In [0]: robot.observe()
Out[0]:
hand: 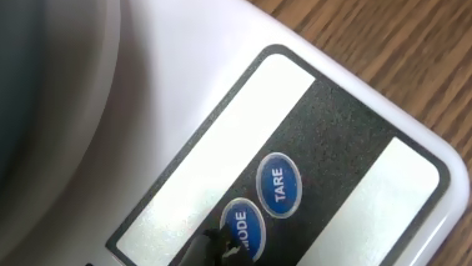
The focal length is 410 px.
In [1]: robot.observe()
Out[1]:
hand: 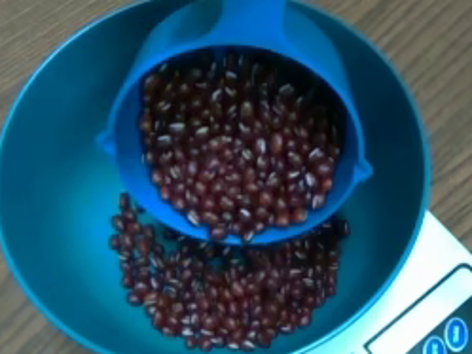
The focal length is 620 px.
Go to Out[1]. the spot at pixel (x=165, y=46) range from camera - 193 mm
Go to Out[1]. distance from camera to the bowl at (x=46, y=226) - 265 mm
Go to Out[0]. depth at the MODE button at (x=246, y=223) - 100 mm
